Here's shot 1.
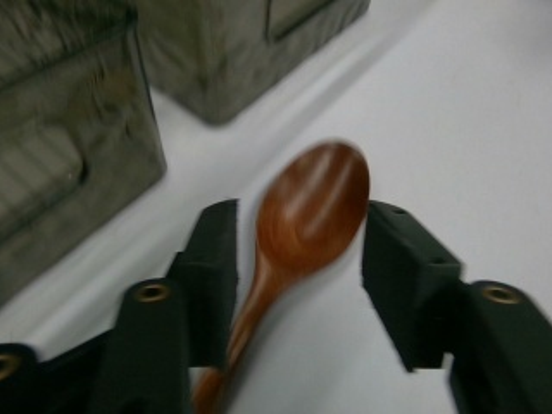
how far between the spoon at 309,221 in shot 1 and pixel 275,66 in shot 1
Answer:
8.9 centimetres
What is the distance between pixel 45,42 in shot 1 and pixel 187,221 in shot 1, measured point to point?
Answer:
11.1 centimetres
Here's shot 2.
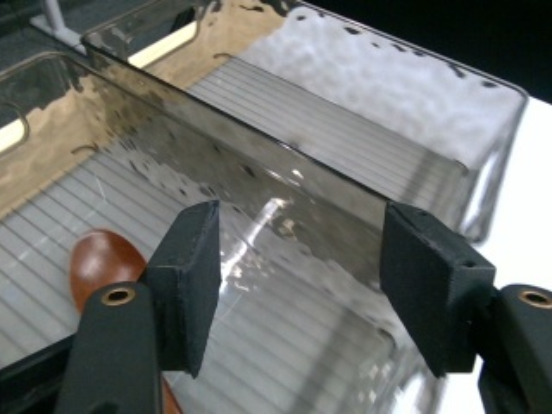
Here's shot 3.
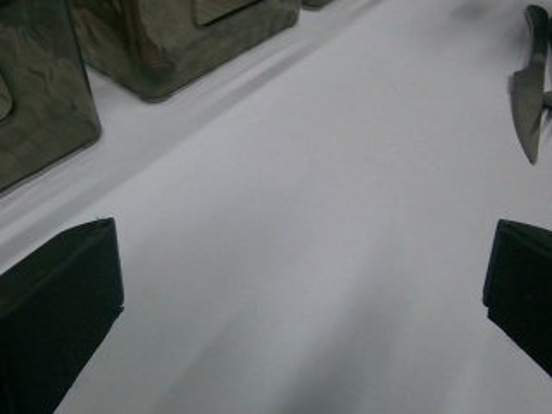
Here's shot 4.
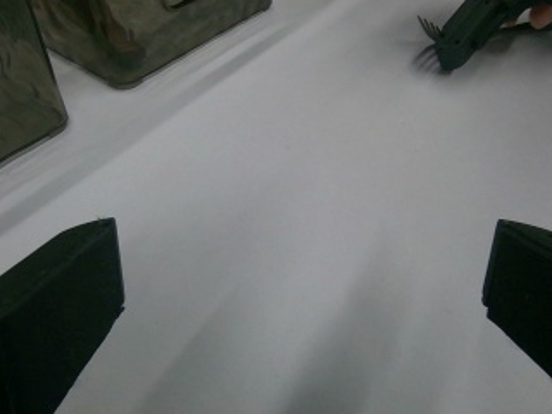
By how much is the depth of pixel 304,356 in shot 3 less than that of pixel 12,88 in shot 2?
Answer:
7.3 centimetres
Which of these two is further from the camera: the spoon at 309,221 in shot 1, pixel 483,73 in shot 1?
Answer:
pixel 483,73 in shot 1
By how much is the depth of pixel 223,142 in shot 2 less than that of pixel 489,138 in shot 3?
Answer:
3.5 centimetres
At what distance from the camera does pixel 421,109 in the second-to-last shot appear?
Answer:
24.0 centimetres
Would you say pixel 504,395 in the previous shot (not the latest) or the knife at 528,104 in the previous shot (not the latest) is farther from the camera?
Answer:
the knife at 528,104 in the previous shot (not the latest)
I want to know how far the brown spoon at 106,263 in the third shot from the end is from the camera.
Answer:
20.1 centimetres
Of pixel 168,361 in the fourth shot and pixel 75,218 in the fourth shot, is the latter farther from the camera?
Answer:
yep
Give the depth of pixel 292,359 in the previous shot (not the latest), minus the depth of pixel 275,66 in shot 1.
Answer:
-6.1 centimetres
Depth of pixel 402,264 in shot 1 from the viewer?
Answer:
7.8 centimetres
